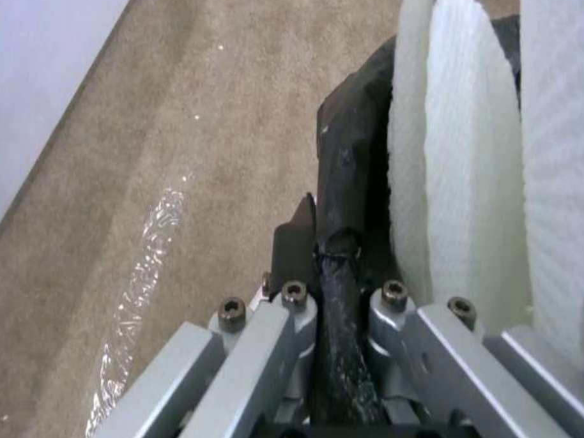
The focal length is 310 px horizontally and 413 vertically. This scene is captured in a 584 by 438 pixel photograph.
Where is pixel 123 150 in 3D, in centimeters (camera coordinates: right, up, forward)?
(-29.9, 9.2, 55.9)

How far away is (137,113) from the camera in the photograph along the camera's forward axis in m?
0.590

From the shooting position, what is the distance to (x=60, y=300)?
0.457 metres

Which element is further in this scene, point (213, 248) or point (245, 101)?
point (245, 101)

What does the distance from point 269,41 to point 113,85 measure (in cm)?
33.3

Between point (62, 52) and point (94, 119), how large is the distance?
0.298 ft

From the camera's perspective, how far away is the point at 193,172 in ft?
1.857

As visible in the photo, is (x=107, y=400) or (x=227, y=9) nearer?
(x=107, y=400)

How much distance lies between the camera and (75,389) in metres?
0.422

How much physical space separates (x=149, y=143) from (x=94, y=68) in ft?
0.542

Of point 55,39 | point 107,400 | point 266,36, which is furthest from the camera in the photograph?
point 266,36

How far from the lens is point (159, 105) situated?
60.4cm

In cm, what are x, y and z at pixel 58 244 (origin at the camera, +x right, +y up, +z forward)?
(-36.0, -3.0, 48.4)

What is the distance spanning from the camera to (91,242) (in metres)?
0.493

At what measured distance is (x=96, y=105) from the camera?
1.912ft

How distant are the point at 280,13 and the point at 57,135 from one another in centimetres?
50.4

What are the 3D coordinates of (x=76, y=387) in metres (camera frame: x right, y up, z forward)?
(-0.291, -0.171, 0.423)

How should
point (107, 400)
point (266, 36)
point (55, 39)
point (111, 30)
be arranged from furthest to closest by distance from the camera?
point (266, 36)
point (111, 30)
point (55, 39)
point (107, 400)

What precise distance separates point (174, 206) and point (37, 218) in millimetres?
204

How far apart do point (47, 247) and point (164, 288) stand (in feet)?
0.601

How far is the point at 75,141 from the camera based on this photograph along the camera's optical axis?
1.803ft

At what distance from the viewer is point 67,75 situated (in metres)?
0.531

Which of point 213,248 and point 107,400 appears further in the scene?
point 213,248
